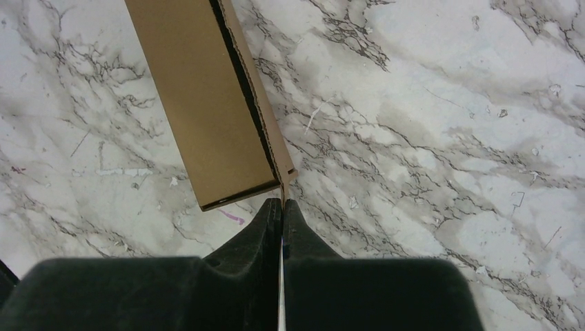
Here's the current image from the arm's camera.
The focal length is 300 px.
Are my fingertips within 10 centimetres of the cardboard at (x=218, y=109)?
yes
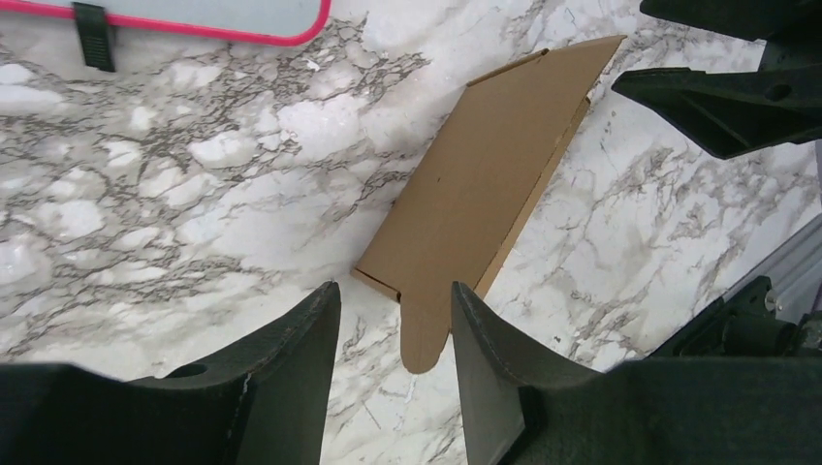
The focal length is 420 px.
Are my fingertips within 6 centimetres of the cardboard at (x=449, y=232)?
no
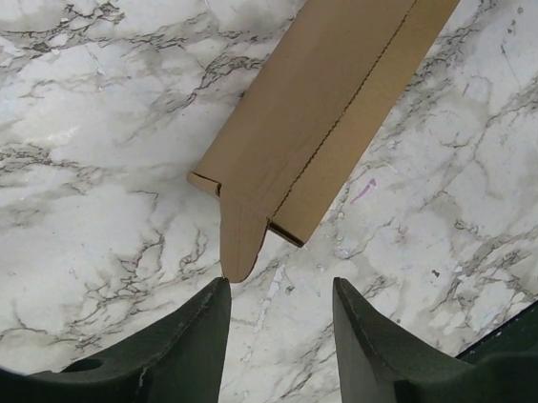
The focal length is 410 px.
Are my fingertips within 5 centimetres of the cardboard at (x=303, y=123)?
no
